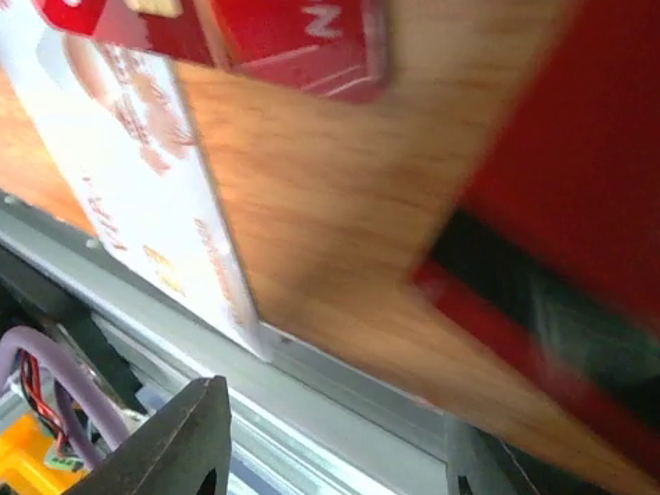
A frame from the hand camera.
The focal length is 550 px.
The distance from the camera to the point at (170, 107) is 2.6 inches.
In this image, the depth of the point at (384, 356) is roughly 2.9 inches.
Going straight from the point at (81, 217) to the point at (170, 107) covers 3.0 inches.
